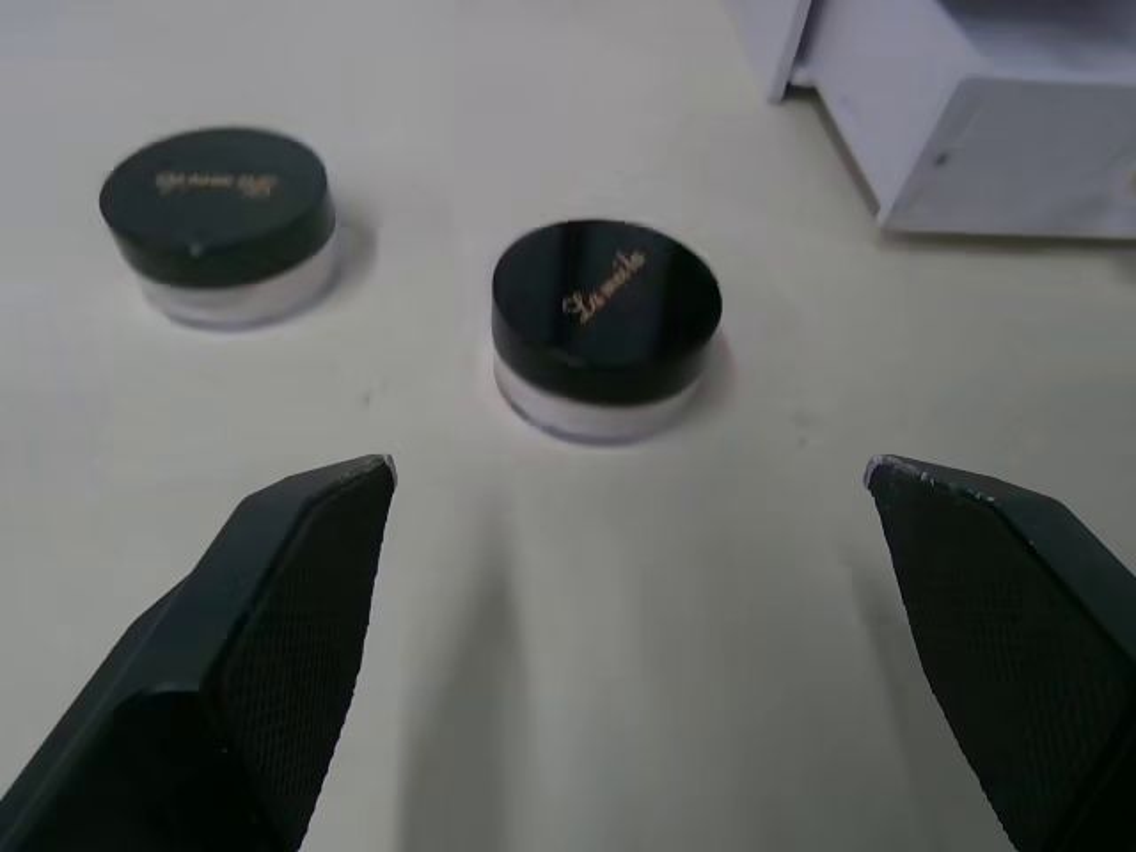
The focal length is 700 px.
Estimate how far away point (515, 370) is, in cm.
15.7
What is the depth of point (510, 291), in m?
0.162
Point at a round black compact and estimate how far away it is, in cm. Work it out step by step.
Location: (606, 306)
Edges: (494, 331), (714, 331)
Apparent span = 714 - 494 = 220 px
True span ≈ 5.0 cm
Distance from the camera = focal length * true span / apparent span = 700 * 5.0 / 220 = 15.9 cm
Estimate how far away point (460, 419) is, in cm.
17.1
